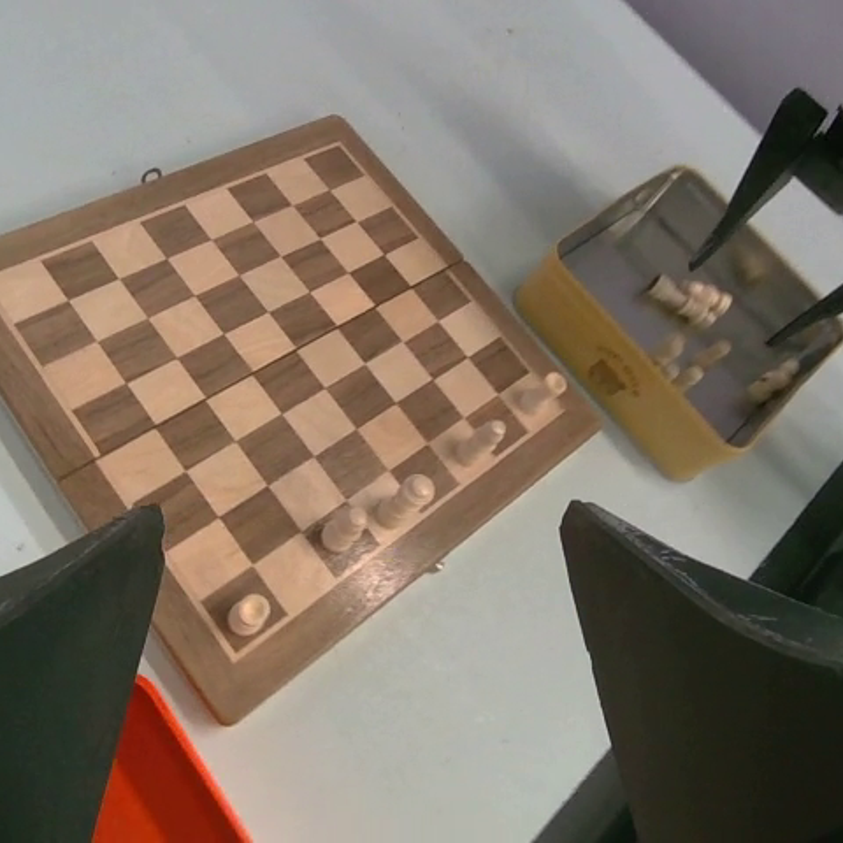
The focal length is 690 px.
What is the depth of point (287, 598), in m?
0.340
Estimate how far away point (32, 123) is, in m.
0.437
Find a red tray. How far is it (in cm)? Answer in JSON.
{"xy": [164, 798], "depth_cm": 30.8}
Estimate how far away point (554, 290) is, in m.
0.454
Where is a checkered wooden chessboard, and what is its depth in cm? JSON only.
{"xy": [250, 341], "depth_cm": 39.1}
